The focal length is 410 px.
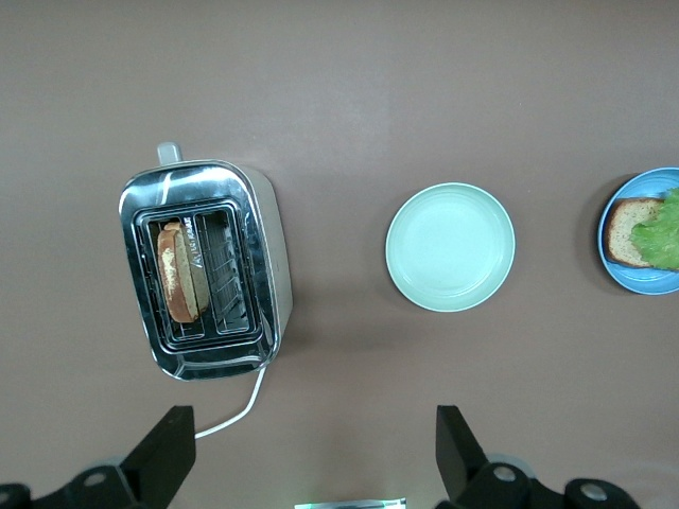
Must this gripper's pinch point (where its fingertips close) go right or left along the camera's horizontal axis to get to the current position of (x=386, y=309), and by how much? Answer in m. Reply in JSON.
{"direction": "right", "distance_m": 0.080}

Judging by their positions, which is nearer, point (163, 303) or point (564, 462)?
point (163, 303)

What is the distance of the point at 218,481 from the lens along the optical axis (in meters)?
0.705

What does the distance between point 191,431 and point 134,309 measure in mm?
569

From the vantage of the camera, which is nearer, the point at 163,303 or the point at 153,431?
the point at 153,431

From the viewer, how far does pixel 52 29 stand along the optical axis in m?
0.574

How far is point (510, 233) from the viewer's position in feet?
2.040

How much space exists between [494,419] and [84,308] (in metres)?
0.699

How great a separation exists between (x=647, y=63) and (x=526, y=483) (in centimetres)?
73.2

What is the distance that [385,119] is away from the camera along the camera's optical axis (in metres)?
0.608

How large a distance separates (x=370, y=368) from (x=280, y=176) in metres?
0.339

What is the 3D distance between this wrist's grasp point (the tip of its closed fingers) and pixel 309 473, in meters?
0.626

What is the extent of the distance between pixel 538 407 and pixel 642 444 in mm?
205

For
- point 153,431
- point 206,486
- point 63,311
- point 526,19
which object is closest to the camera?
point 153,431

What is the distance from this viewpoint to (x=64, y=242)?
0.626 metres

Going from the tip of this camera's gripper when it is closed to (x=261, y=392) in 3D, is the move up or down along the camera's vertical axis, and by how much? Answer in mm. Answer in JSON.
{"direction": "down", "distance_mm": 159}

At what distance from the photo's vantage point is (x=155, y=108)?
1.956 feet

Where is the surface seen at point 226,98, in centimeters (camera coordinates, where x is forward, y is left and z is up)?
(59.6, 16.9, 23.5)

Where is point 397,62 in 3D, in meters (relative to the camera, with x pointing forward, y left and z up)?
(0.594, -0.079, 0.286)

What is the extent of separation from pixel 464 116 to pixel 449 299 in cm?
28.0

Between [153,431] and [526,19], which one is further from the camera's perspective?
[526,19]

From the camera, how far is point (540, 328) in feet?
2.203

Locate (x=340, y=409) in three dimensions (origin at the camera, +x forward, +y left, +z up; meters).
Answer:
(0.687, 0.005, -0.253)

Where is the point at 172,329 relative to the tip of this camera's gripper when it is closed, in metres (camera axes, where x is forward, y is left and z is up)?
(0.302, 0.184, -0.018)

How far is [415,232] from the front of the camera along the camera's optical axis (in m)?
0.632

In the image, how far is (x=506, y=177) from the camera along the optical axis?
62.7 cm

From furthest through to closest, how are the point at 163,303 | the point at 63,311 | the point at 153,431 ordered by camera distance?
the point at 63,311 → the point at 163,303 → the point at 153,431
